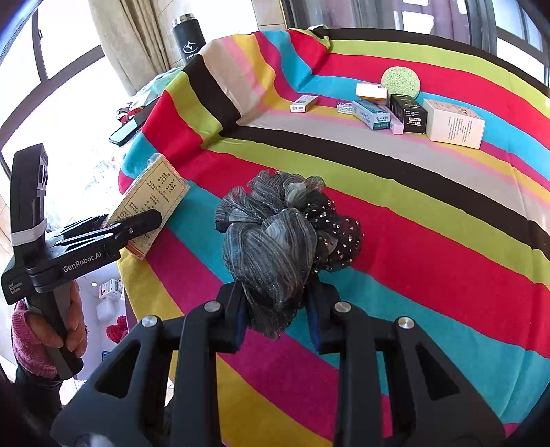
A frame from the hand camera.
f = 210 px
Locate a green round sponge with one point.

401,81

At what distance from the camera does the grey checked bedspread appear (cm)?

I can't see the grey checked bedspread here.

